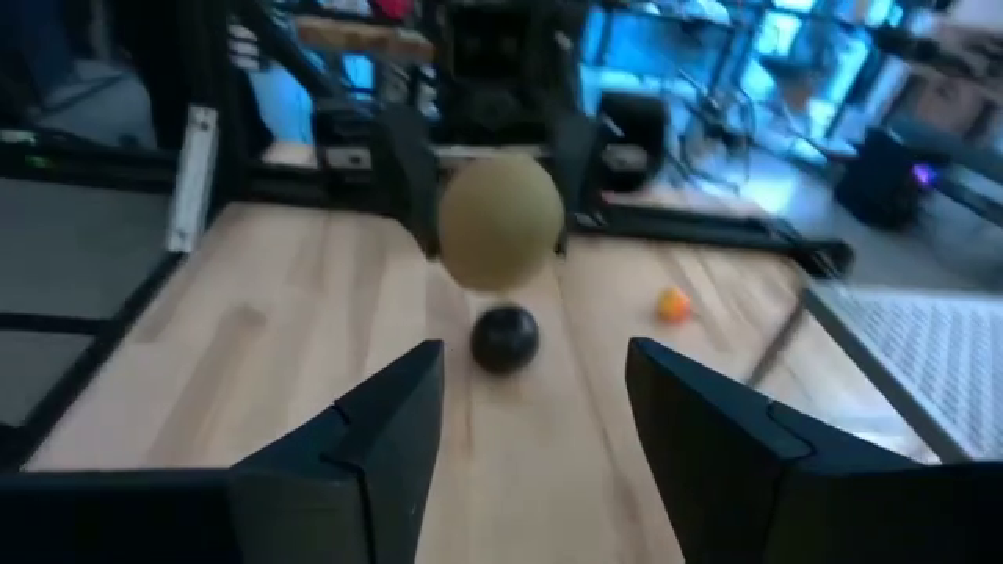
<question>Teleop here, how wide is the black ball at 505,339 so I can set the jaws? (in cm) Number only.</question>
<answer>5.5</answer>
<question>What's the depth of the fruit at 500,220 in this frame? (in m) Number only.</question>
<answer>0.188</answer>
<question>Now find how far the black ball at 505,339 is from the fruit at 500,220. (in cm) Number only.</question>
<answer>23.1</answer>
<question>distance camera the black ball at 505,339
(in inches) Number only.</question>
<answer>16.1</answer>
